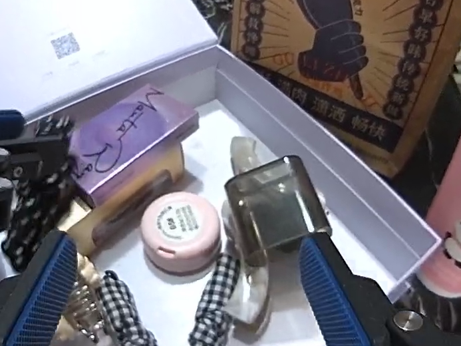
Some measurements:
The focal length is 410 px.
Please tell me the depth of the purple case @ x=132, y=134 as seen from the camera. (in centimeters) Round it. 25
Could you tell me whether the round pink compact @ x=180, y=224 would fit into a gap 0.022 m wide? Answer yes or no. no
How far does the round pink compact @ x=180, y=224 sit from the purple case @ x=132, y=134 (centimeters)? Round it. 6
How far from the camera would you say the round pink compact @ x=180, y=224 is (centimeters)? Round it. 24
